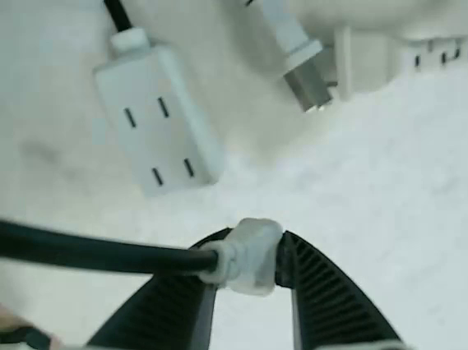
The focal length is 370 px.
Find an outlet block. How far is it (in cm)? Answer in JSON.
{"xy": [160, 132], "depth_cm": 11.9}
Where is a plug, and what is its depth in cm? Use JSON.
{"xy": [251, 256], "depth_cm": 11.9}
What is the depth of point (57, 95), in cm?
13.9
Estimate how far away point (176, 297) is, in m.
0.098
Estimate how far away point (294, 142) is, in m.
0.148
